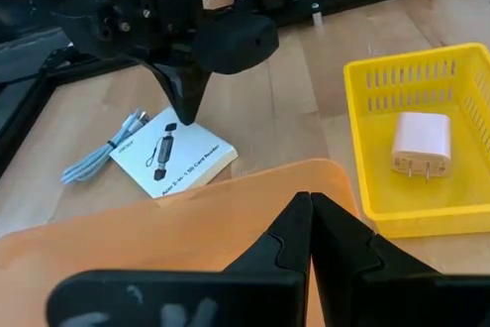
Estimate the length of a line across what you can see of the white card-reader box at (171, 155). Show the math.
True span ≈ 8.2 cm
Edge pixels: (141, 186), (201, 126)
Span in pixels = sqrt((201 - 141)^2 + (186 - 126)^2) = 85 px
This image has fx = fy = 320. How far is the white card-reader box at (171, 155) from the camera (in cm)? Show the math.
Distance = focal length * true span / span in pixels = 320 * 8.2 / 85 = 30.9 cm
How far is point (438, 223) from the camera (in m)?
0.190
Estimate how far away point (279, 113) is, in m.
0.343
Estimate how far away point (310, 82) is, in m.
0.364
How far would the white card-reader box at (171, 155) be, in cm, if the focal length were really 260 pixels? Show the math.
Distance = focal length * true span / span in pixels = 260 * 8.2 / 85 = 25.1 cm
